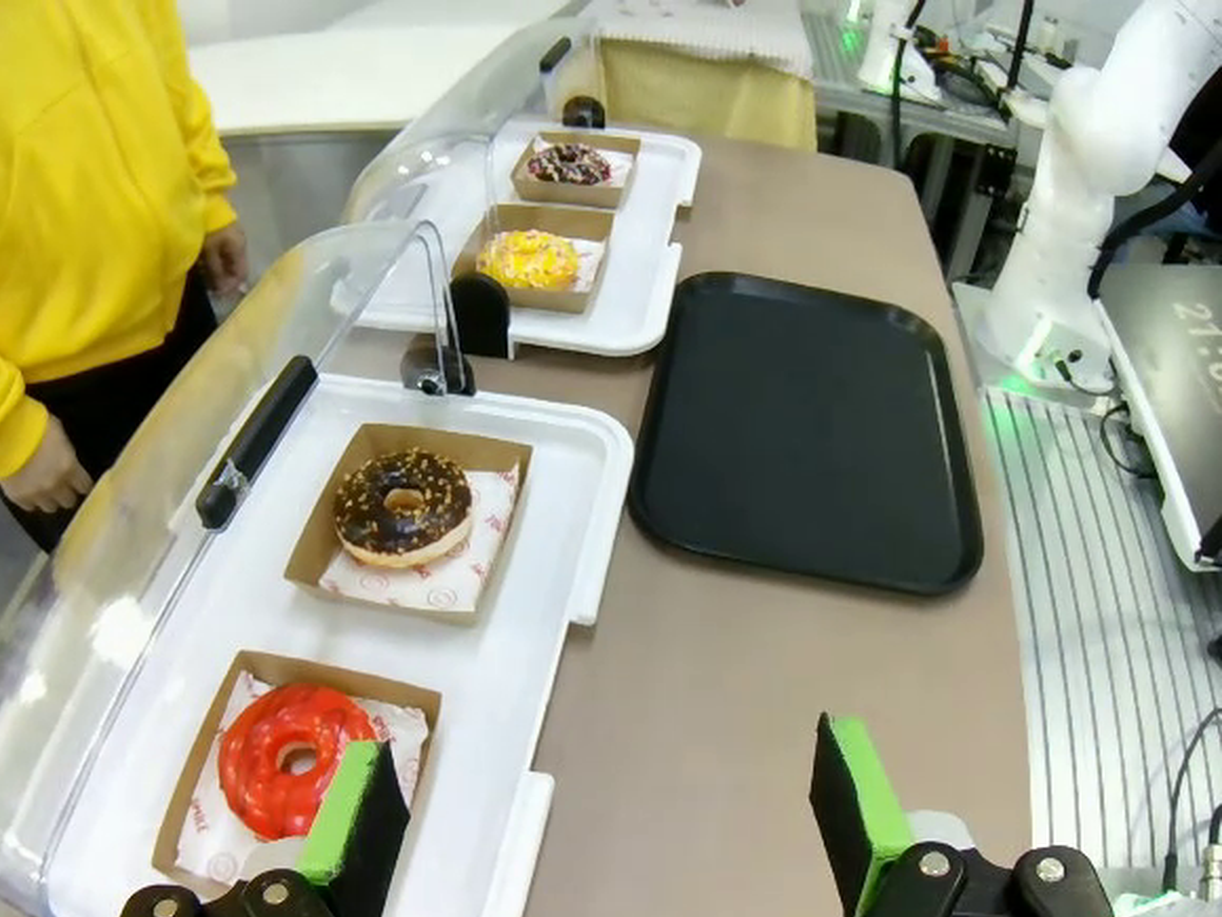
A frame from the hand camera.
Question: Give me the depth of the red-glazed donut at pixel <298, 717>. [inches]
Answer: 15.6 inches

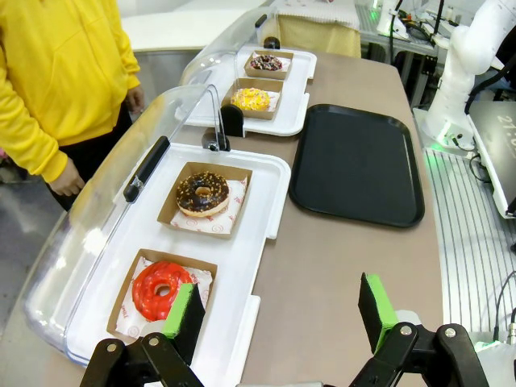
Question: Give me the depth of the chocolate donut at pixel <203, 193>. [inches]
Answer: 19.4 inches

